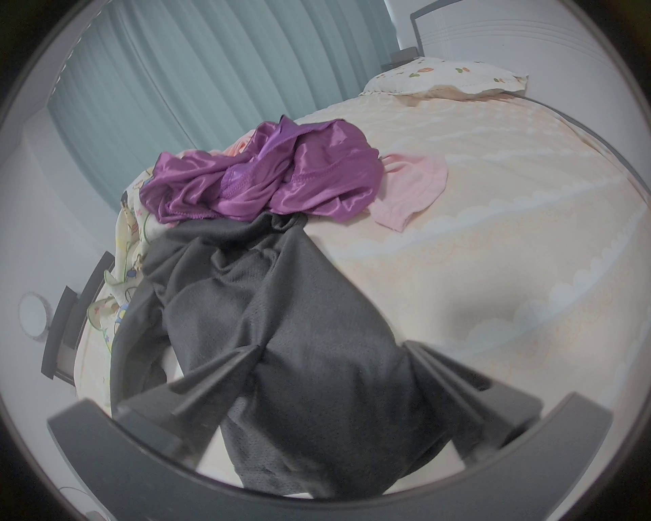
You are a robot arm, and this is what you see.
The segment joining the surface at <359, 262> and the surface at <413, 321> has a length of 5 centimetres.
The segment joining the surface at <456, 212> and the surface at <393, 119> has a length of 29 centimetres.
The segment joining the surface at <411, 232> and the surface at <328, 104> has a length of 142 centimetres.
